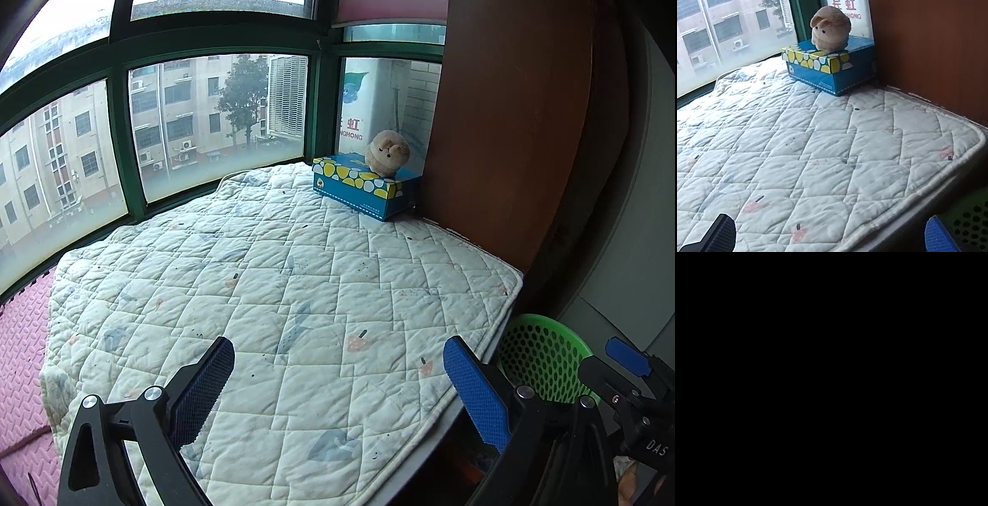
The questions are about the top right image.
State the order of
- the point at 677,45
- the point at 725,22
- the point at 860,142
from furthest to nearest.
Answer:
the point at 725,22 > the point at 677,45 > the point at 860,142

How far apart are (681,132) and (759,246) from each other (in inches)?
17.50

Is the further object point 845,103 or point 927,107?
point 845,103

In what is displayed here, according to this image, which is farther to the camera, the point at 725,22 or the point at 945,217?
the point at 725,22

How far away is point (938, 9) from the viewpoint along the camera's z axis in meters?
0.370

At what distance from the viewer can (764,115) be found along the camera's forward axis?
55.6 cm

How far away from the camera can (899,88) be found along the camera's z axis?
538mm

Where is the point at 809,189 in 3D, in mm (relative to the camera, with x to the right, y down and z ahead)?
(-31, 85, 350)

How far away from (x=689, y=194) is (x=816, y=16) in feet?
1.294

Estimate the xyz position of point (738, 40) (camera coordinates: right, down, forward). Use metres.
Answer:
(-0.315, -0.296, 0.835)

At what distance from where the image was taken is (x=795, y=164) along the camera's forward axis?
40.1 centimetres

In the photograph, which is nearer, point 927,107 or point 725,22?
point 927,107

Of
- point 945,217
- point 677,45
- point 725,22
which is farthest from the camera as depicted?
point 725,22

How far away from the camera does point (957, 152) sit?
0.346 meters

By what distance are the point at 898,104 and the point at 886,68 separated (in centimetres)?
10.0

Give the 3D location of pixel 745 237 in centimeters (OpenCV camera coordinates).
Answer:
(-10.9, 13.8, 29.7)

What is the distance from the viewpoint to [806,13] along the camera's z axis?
2.890 ft

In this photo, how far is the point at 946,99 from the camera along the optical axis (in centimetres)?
44.1

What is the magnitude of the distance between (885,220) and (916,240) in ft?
0.251

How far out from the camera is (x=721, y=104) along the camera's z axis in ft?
2.217

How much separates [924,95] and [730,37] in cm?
65.7

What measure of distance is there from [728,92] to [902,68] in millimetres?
495

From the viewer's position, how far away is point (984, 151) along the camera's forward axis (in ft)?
1.156
